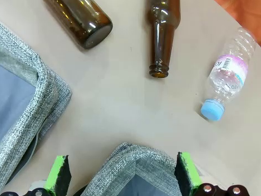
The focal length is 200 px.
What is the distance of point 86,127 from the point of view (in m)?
0.259

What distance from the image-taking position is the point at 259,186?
305 mm

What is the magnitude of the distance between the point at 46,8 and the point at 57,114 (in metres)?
0.168

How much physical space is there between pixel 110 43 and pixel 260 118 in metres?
0.302

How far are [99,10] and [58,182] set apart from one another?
0.209m

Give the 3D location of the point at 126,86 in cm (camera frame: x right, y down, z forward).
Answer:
(-0.5, -1.7, 27.9)

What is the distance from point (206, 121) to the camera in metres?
0.298

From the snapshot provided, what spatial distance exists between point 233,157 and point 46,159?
291 millimetres

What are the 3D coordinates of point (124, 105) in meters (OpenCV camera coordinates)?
(-0.008, 0.009, 0.274)

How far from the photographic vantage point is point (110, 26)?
0.250m

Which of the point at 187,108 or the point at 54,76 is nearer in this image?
the point at 54,76

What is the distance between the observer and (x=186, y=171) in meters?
0.114

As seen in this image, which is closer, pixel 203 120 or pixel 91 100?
pixel 91 100

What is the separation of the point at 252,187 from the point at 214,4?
1.175 ft

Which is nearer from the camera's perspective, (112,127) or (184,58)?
(112,127)

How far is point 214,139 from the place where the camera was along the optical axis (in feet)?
0.971

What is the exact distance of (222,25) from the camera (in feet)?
1.114

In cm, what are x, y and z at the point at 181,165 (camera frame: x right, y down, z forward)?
(3.4, 4.4, 12.5)

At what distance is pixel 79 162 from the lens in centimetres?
25.0

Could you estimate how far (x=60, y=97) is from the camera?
0.821ft

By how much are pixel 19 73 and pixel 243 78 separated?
0.319m
